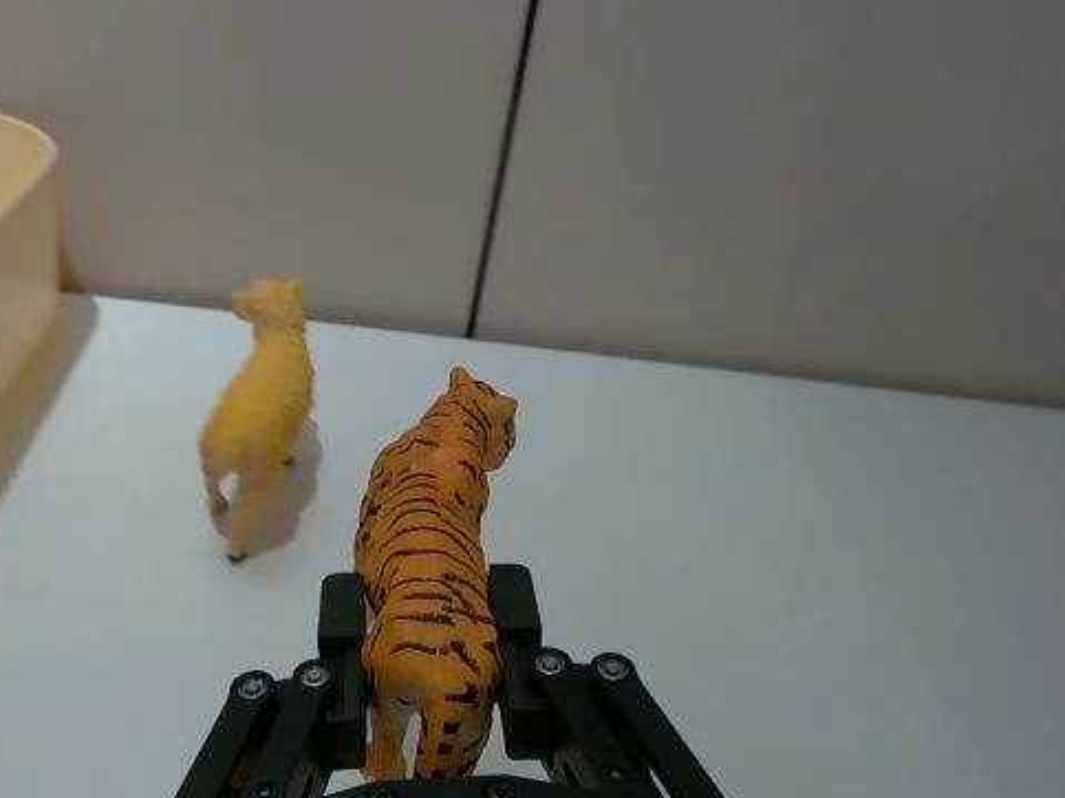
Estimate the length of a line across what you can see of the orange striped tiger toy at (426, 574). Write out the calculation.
Physical size: about 2.6 cm
Opposite edges: (356, 570), (486, 578)
Size in pixels = sqrt((486 - 356)^2 + (578 - 570)^2) = 130 px
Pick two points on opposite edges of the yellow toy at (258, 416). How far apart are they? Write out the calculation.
Physical size: about 9.8 cm
Opposite edges: (225, 545), (294, 278)
Size in pixels = sqrt((294 - 225)^2 + (545 - 278)^2) = 276 px
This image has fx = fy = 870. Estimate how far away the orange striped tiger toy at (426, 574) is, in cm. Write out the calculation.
Depth = focal length * physical size / size in pixels = 870 * 2.6 / 130 = 17.4 cm
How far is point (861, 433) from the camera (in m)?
0.40
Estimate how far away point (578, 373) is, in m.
0.41
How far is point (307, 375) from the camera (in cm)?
29.5
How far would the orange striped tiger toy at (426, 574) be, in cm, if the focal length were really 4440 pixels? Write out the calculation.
Depth = focal length * physical size / size in pixels = 4440 * 2.6 / 130 = 88.8 cm
